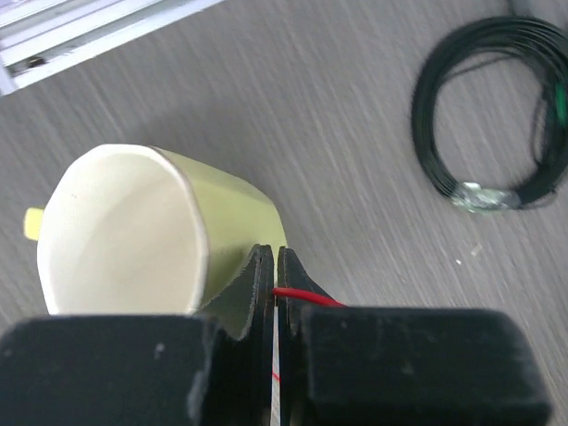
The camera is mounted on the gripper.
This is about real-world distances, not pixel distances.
**How much is the distance from point (232,38) to point (283,198)?**
roughly 113 millimetres

**What distance separates point (25,248) from the camera?**
roughly 225 millimetres

**is the camera less than 100 millimetres away from point (323,285)**
nope

**Estimate the camera's range to point (395,148).**
roughly 266 millimetres

**What is the depth separation between point (269,270) and point (283,198), the farther of the two?**
roughly 139 millimetres

**How far from the camera would you say point (232,38) is?**
roughly 242 millimetres

